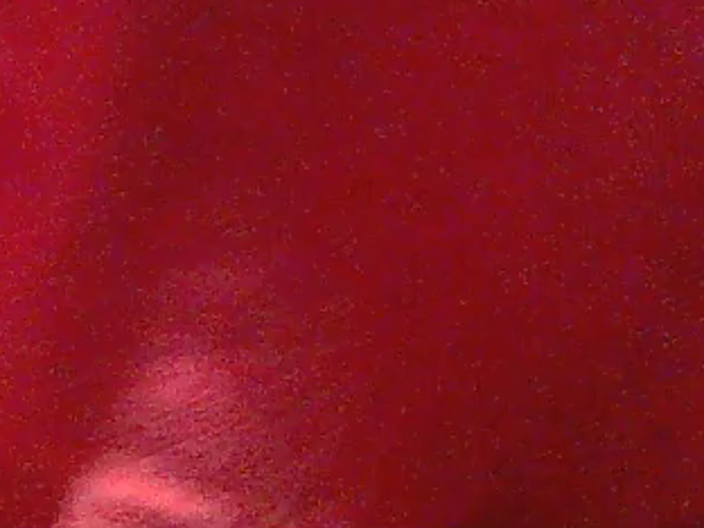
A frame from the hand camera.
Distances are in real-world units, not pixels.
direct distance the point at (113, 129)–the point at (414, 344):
3.4cm
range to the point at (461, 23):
7.1cm
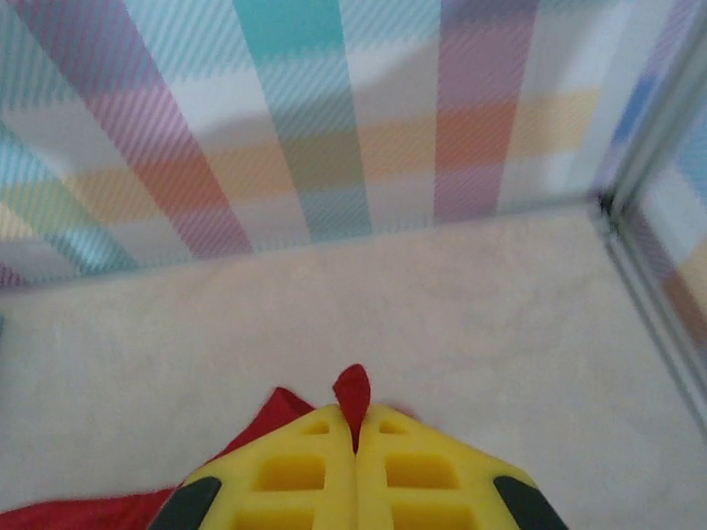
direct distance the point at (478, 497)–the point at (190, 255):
63.0cm
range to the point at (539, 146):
51.9cm
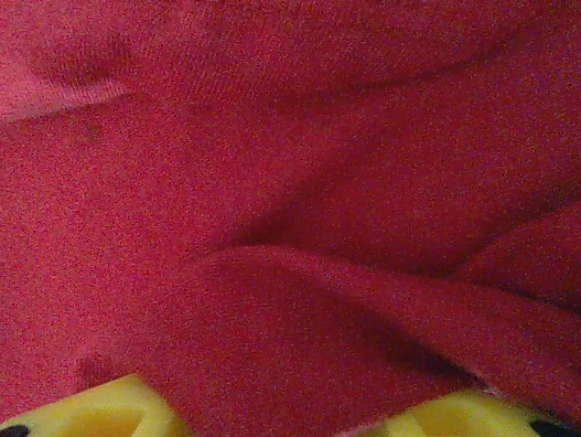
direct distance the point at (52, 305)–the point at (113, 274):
2.7cm
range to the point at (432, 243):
8.5cm
